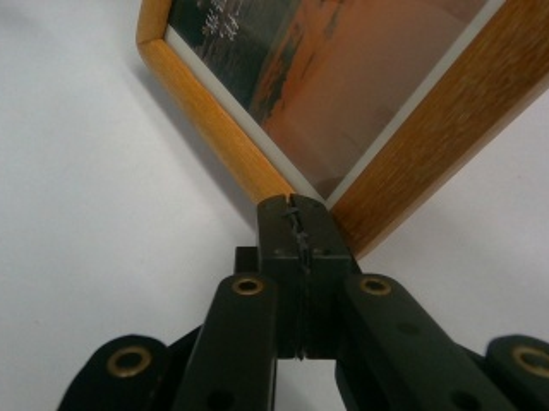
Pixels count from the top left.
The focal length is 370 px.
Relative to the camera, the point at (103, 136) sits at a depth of 14 centimeters.
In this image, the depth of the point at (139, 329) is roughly 11 centimeters.
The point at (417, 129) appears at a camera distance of 8 centimeters.
